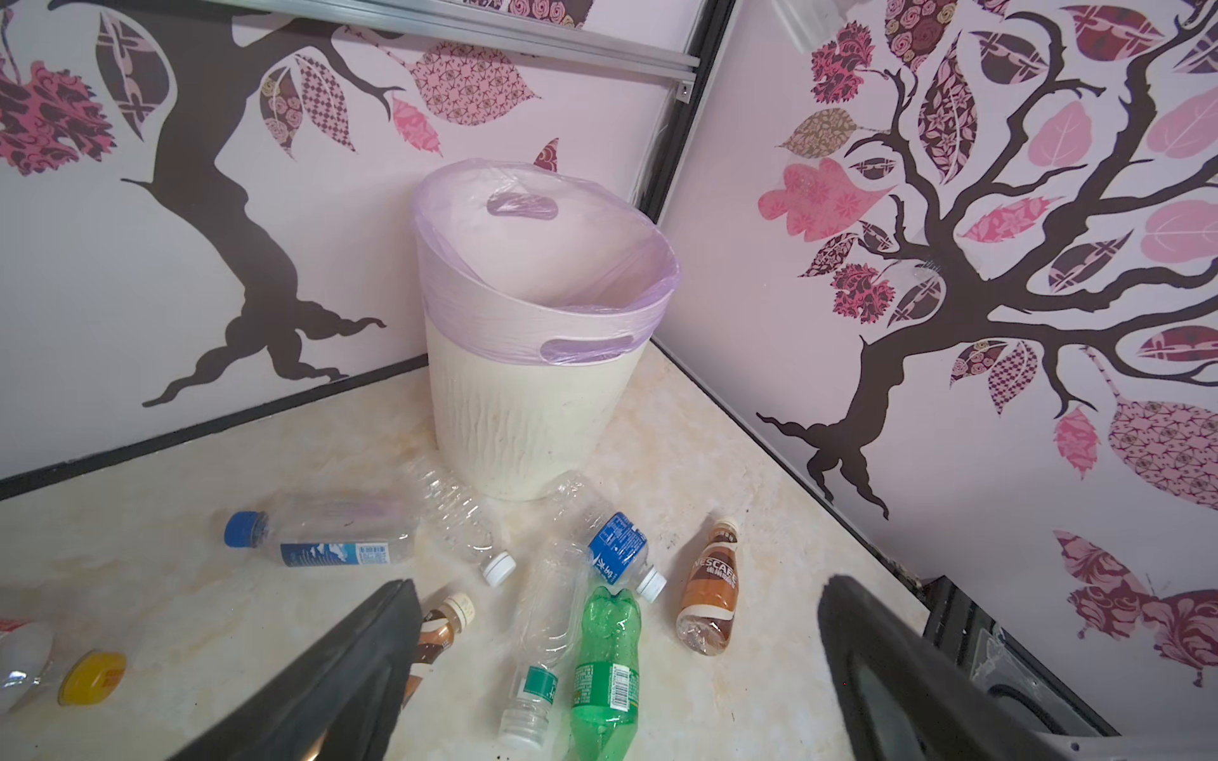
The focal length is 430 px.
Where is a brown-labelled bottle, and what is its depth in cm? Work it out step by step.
Location: (712, 588)
Edge pixels: (697, 651), (731, 518)
Size in pixels = √((731 − 697)² + (651 − 518)²) = 137 px
Physical size ≈ 16.0 cm
Depth = focal length × physical size / size in pixels = 430 × 16.0 / 137 = 50.2 cm
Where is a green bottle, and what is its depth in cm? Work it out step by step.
Location: (606, 672)
Edge pixels: (574, 672), (638, 676)
Size in pixels = √((638 − 574)² + (676 − 672)²) = 64 px
Physical size ≈ 6.0 cm
Depth = focal length × physical size / size in pixels = 430 × 6.0 / 64 = 40.3 cm
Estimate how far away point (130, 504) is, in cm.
41.8
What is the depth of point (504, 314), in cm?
34.1
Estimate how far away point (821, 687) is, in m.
0.49
